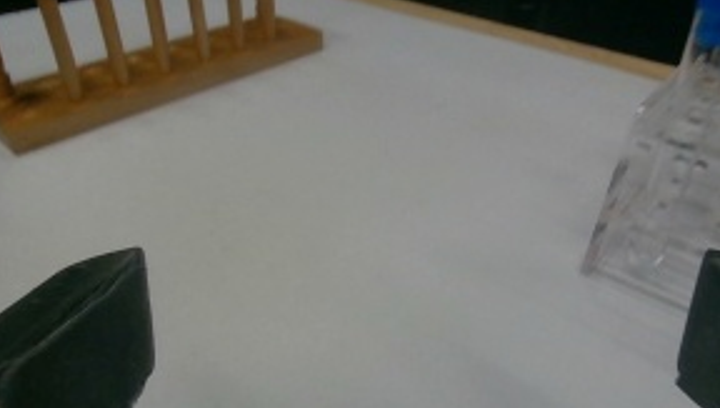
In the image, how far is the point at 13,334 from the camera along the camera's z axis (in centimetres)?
6.1

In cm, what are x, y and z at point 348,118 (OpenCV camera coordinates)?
(-0.7, -5.3, 34.8)

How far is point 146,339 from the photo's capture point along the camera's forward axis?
80 mm

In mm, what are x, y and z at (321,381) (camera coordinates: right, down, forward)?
(-13, 61, 183)

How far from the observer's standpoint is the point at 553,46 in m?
0.52

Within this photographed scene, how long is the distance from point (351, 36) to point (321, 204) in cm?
25.2

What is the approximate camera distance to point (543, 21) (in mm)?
1686

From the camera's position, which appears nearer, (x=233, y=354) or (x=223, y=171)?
(x=233, y=354)

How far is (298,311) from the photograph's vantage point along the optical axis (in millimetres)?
211

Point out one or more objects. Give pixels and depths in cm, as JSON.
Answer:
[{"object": "wooden rack", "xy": [116, 41], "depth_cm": 33.2}]

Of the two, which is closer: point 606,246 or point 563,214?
point 606,246

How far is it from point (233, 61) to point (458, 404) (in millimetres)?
298

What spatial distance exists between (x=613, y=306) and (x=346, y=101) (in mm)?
221

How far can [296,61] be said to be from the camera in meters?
0.43

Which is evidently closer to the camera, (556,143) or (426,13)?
(556,143)

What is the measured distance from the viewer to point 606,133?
1.103ft

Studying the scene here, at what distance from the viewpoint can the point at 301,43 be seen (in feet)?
1.41

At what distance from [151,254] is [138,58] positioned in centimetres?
20.3
